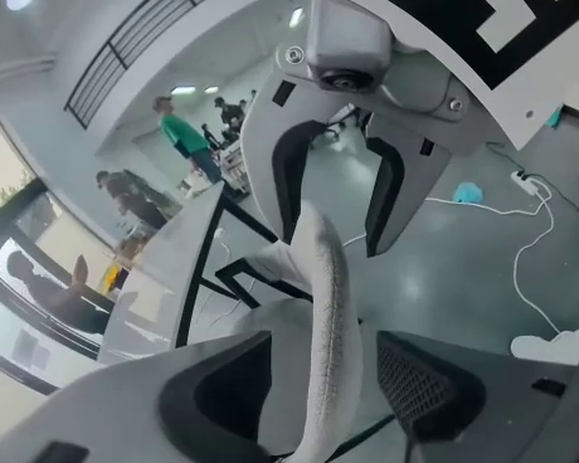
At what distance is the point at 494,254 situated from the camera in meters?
0.558

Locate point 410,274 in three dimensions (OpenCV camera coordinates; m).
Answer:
(0.575, 0.209, 0.773)

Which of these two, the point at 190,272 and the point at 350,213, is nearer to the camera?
the point at 190,272

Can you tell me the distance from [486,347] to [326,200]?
1462 mm

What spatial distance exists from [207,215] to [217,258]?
1536mm

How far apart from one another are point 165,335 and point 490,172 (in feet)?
5.490

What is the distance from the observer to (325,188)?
175.3cm

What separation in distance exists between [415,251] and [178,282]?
994 millimetres

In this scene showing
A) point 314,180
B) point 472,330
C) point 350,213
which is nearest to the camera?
point 472,330

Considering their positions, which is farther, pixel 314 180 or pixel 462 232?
pixel 314 180

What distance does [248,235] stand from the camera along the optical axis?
6.439 feet

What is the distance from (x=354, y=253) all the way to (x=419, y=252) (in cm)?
37.3

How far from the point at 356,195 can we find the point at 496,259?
1059 mm

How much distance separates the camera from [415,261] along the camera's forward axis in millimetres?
800

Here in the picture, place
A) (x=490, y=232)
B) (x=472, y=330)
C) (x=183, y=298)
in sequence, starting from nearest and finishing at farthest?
1. (x=183, y=298)
2. (x=472, y=330)
3. (x=490, y=232)

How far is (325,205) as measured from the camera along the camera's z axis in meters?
1.567

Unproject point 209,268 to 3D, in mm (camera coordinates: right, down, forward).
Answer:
(-843, 379, 1951)

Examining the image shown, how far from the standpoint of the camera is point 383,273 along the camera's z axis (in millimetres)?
868

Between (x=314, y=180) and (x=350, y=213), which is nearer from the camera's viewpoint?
(x=350, y=213)

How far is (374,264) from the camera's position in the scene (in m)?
0.933

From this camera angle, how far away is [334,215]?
1.422m

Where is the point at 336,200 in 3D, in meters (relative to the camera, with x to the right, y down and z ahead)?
(0.388, -0.261, 1.535)

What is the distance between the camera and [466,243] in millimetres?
677
